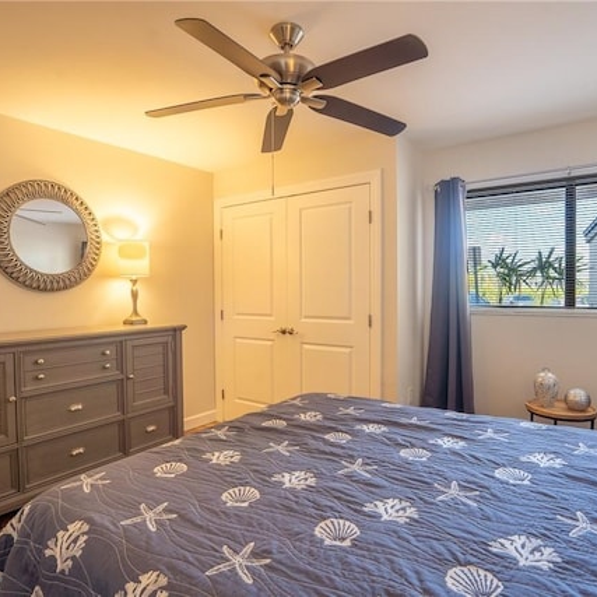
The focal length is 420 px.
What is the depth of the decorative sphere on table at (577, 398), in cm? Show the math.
Edge pixels: (564, 399), (590, 399)
Physical span ≈ 16.1 cm
Span in pixels = 590 - 564 = 26 px
Depth = focal length × physical span / span in pixels = 420 × 16.1 / 26 = 260.1 cm
